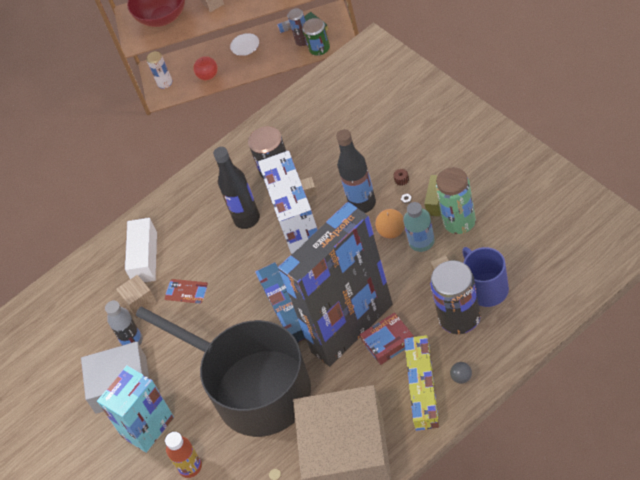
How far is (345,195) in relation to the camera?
9.604 feet

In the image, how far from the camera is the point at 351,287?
258.3 cm

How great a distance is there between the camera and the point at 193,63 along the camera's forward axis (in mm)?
4589

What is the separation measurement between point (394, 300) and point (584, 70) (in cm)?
177.3

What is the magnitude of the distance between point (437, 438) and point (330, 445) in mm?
215

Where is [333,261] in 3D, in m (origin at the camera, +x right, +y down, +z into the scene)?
(0.025, 0.040, 2.486)

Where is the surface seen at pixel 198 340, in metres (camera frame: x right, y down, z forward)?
(-0.238, 0.197, 2.638)

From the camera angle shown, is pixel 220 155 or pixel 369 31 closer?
pixel 220 155

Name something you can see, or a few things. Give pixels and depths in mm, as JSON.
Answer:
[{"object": "box", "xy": [280, 300], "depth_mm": 2753}]

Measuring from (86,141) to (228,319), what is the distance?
1851 millimetres

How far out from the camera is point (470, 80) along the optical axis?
431.1 cm

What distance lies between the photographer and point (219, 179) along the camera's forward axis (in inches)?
110.84

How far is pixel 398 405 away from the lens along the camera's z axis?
2.60 m

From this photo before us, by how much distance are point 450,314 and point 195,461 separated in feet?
1.86

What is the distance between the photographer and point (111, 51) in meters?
4.71

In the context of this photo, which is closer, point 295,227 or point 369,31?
point 295,227

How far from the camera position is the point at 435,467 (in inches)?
139.98

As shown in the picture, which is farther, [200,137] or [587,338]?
[200,137]
